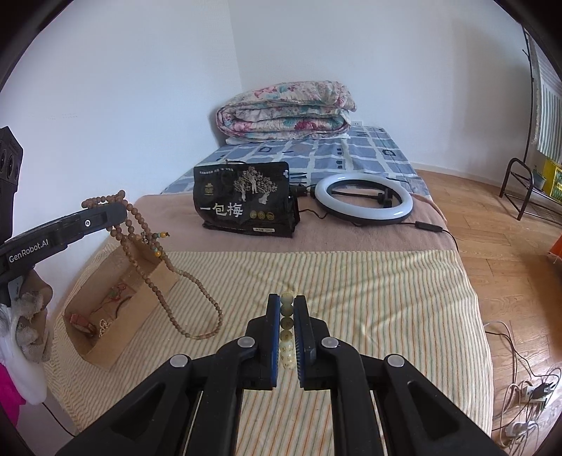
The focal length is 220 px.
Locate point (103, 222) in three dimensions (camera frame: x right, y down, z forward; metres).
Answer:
(-0.143, -0.017, 0.127)

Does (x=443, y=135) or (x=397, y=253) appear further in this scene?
(x=443, y=135)

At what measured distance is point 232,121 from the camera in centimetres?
103.7

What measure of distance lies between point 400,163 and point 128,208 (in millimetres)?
901

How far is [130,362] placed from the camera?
252 mm

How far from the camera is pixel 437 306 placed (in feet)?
0.87

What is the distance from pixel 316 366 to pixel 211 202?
17.60 inches

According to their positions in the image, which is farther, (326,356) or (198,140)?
(198,140)

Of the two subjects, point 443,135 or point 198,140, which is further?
point 443,135

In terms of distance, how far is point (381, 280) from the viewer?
0.32 m

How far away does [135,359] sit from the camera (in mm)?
256

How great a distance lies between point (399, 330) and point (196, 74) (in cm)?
132.9

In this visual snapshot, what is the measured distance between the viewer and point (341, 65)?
3.444 ft

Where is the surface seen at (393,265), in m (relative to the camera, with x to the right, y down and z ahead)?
(0.195, 0.038, 0.343)

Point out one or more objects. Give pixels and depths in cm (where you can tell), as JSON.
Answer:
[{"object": "pale cream bead bracelet", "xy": [286, 326]}, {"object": "open brown cardboard box", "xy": [91, 347]}, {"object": "yellow striped towel", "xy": [368, 280], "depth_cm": 32.3}]

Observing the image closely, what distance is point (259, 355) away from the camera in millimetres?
73

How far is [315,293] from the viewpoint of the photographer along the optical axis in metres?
0.33

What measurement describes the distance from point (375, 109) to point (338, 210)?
127.7 centimetres
